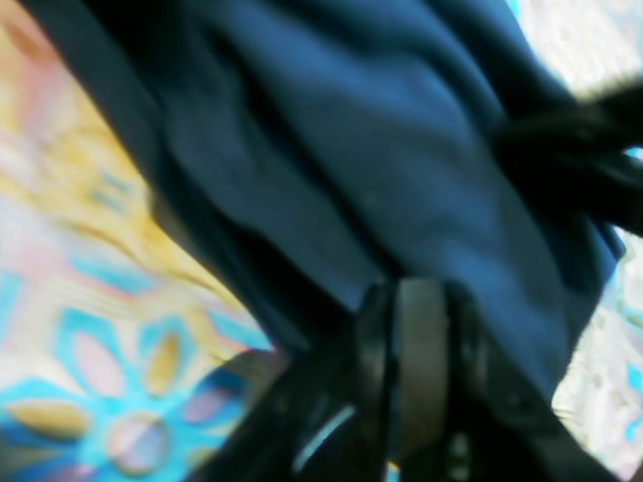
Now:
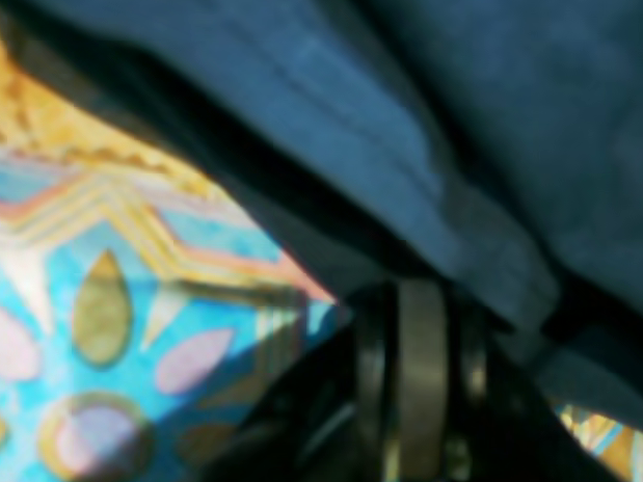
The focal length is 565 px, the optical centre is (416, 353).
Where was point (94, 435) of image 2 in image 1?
[141, 443]
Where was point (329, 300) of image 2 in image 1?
hidden
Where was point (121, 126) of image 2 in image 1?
[199, 259]
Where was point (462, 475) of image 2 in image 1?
on the gripper
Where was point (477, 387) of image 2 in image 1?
on the gripper
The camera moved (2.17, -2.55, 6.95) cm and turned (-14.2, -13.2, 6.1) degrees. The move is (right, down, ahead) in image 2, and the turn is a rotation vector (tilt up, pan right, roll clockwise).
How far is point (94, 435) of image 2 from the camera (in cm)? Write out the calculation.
Same point in image 1: (141, 443)
Lens distortion: small
With the camera's turn undone = (141, 443) rotated by (14.2, 13.2, -6.1) degrees = (294, 320)
Disparity in x = 294 − 94 = 200 px
Pixels from centre = 294 − 416 = -122 px
Depth = (focal length × move right − pixels from centre × move ahead) / disparity = (565 × 2.17 − (-122) × 6.95) / 200 = (1226.05 − (-847.9)) / 200 = 2073.95 / 200 = 10.4 cm
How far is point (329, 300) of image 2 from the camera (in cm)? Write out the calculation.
Same point in image 1: hidden, so can't triangulate
Depth ≈ 11.8 cm
